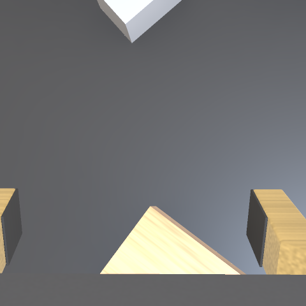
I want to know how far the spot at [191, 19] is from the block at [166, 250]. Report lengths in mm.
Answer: Roughly 85 millimetres in a straight line.
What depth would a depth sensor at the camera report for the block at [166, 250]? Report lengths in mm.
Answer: 138 millimetres.
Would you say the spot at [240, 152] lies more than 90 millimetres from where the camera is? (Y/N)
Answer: Y.
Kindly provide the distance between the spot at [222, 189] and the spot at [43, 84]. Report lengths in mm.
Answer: roughly 75 millimetres
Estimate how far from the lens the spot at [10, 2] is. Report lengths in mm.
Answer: About 180 millimetres from the camera.
